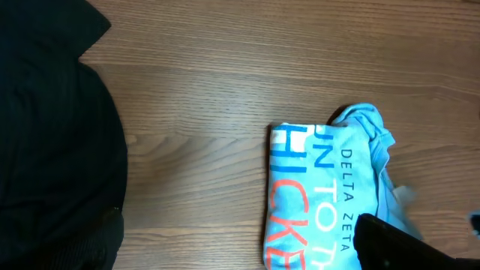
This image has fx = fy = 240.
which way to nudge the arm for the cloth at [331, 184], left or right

Right.

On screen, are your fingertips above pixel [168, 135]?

No.

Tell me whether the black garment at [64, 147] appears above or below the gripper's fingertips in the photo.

Above.

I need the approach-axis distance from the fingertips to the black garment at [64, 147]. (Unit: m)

0.176 m.

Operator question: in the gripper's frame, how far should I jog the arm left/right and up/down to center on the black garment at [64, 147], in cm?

20.6 cm to the left, 6.4 cm down.

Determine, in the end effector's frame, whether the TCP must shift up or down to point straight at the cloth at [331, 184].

Down.

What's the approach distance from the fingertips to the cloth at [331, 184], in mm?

196 mm.

